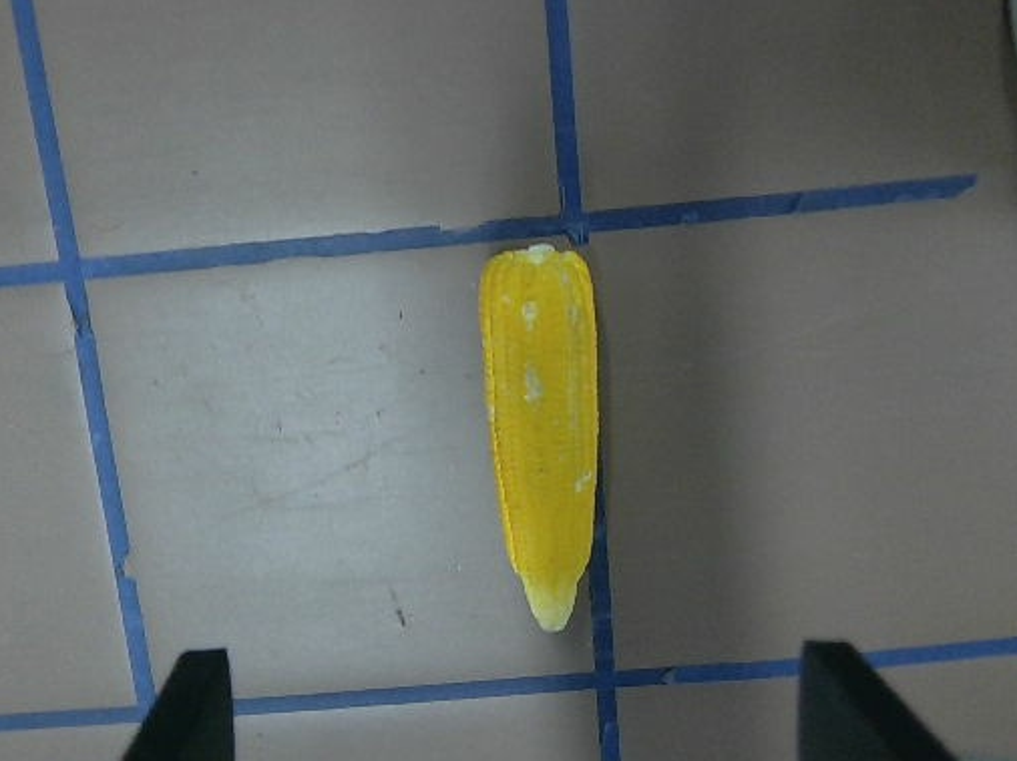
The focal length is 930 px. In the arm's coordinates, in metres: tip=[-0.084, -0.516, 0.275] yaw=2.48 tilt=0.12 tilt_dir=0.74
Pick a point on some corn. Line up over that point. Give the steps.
Corn: pixel (535, 292)
Spot straight below the gripper: (473, 320)
Offset right in the picture ≈ 0.024 m
Offset up in the picture ≈ 0.023 m
Picture right, in the arm's axes = (cos(yaw), sin(yaw)) = (cos(2.48), sin(2.48)) = (-0.789, 0.614)
Picture up, in the arm's axes = (-sin(yaw), cos(yaw)) = (-0.614, -0.789)
Move = offset right × picture right + offset up × picture up = 0.024 × (-0.789, 0.614) + 0.023 × (-0.614, -0.789) = (-0.033, -0.003) m
New position = tip + move = (-0.084, -0.516) + (-0.033, -0.003) = (-0.117, -0.519) m
Length of the move = √((-0.033)² + (-0.003)²) = 0.033 m
Lined up already (within 0.02 m)? 0.033 ≥ 0.02, so no
